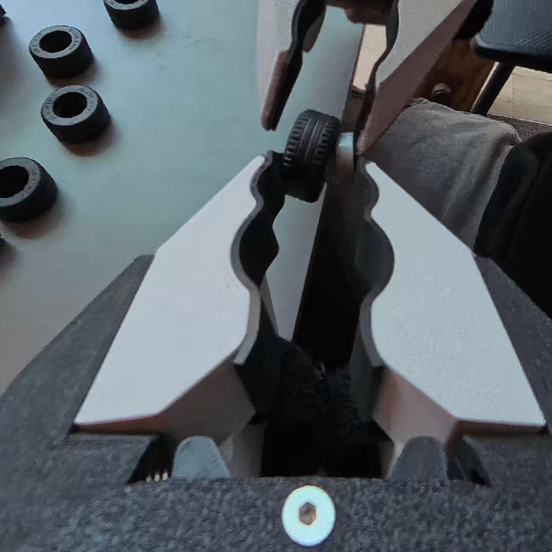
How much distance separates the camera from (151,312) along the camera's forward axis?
0.086 m

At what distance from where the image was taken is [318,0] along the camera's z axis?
0.134 m

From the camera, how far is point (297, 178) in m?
0.135

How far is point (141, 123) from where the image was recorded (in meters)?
0.233

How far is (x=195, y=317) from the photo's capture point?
0.084 meters

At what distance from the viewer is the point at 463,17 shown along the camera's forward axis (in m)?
0.123

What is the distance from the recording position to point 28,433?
2.73 inches

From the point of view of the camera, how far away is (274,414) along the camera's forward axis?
6.90 inches

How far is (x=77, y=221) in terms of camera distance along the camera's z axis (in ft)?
0.703
